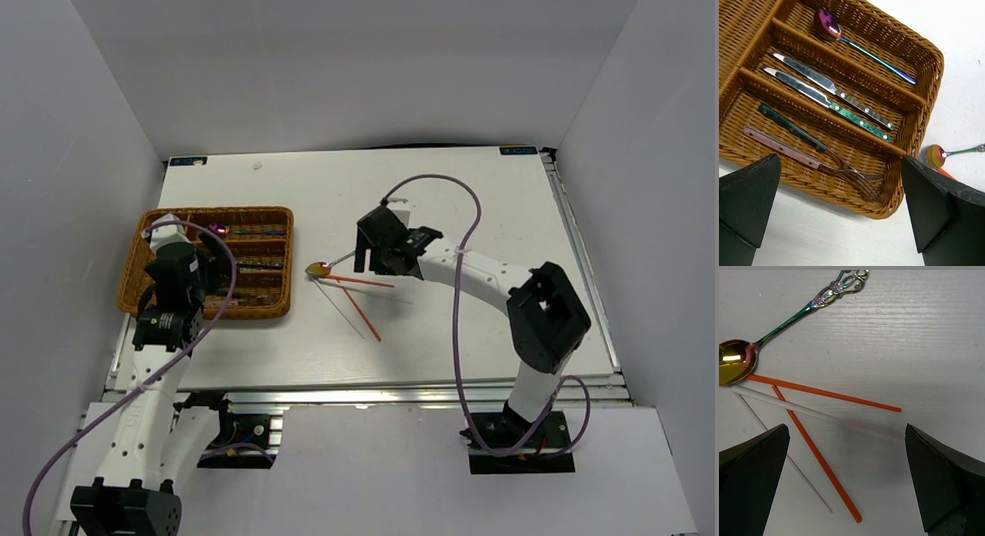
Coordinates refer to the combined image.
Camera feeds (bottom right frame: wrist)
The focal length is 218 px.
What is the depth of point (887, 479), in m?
0.245
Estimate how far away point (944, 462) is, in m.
0.086
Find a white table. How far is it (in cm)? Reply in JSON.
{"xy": [955, 336], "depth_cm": 20.2}
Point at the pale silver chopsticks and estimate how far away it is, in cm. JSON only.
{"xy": [806, 409], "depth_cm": 23.9}
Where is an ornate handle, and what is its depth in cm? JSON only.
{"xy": [781, 325], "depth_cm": 21.9}
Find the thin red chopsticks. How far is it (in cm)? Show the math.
Pixel: (825, 393)
Opposite edges: (748, 376), (901, 410)
Size in pixels = sqrt((901 - 748)^2 + (410 - 376)^2) = 157 px
Actual size ≈ 17.0 cm
Depth = focal length * actual size / size in pixels = 218 * 17.0 / 157 = 23.6 cm
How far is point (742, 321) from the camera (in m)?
0.229
